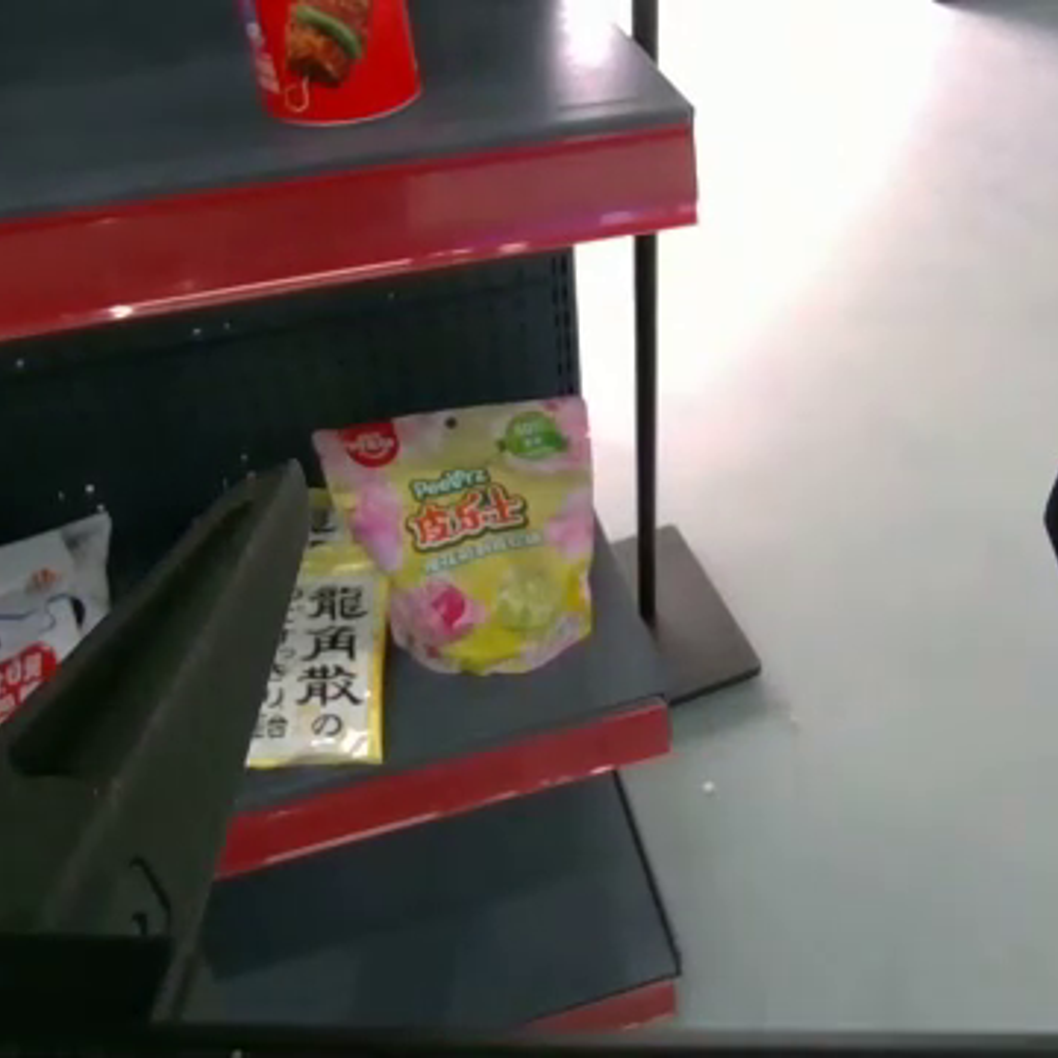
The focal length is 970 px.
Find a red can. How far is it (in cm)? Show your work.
Location: (330, 45)
Endpoints: (254, 61), (415, 61)
Apparent size = 415 - 254 = 161 px
Real size ≈ 6.2 cm
Depth = focal length * real size / apparent size = 970 * 6.2 / 161 = 37.4 cm
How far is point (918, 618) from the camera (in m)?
1.41
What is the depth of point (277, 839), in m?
0.65
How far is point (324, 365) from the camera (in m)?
0.78
